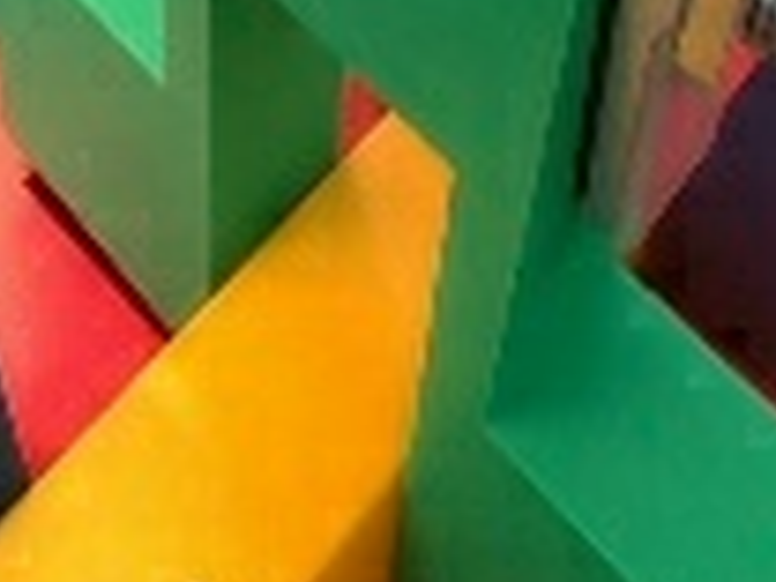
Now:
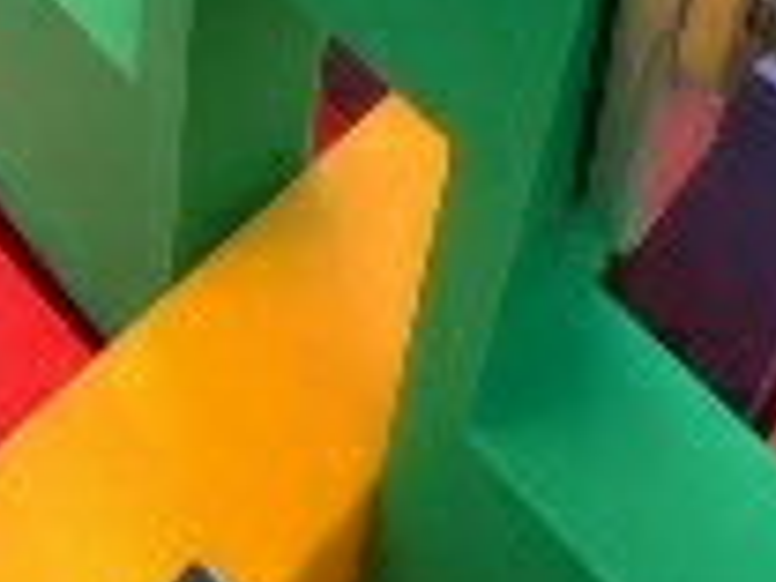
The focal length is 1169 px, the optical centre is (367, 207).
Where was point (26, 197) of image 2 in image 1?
[97, 202]
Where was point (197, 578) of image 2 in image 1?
out of view
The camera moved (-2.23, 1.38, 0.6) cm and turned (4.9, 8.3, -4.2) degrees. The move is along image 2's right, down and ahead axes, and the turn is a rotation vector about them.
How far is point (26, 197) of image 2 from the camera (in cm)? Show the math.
In image 1: (97, 202)
Lens distortion: small
Without the rotation = (97, 202) rotated by (-4.9, -8.3, 4.2) degrees = (-92, 277)
Disparity in x = -92 − 26 = -118 px
Pixels from centre = -92 − 367 = -459 px
Depth = (focal length × move right − pixels from centre × move ahead) / disparity = (1169 × (-2.23) − (-459) × 0.6) / (-118) = (-2606.87 − (-275.4)) / (-118) = -2331.47 / (-118) = 19.8 cm
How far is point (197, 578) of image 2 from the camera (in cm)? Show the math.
In image 1: out of view, so can't triangulate
Estimated depth ≈ 11.0 cm
